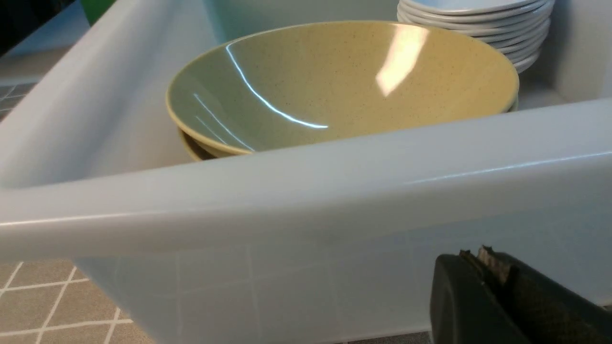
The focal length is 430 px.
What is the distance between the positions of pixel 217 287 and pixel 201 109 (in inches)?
5.91

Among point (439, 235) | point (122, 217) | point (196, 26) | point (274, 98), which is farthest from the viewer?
point (196, 26)

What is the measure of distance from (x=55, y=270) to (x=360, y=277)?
0.811ft

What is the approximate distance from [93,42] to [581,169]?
0.857 ft

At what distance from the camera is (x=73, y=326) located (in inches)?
10.90

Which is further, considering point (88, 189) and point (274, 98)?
point (274, 98)

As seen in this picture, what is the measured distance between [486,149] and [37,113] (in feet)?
0.598

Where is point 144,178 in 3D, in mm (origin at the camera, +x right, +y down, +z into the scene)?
(-51, 1, 136)

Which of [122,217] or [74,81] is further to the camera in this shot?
[74,81]

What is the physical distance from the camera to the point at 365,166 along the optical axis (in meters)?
0.127

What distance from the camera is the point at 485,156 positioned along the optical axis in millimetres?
124

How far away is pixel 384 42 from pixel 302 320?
244 mm

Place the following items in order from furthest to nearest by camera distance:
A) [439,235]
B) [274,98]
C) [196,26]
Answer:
[196,26] > [274,98] > [439,235]

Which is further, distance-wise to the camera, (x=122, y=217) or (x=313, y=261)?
(x=313, y=261)

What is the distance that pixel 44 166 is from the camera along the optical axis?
17.4 centimetres

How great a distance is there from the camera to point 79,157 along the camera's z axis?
7.85 inches

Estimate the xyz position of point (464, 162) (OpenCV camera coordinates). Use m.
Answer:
(0.045, -0.004, 0.124)

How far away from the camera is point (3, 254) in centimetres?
12.9

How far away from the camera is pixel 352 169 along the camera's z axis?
12.7 cm

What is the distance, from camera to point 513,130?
132mm

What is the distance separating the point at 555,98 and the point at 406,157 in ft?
1.122

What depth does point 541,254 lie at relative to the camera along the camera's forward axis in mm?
189

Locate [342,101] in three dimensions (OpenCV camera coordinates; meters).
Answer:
(0.029, -0.065, 0.370)
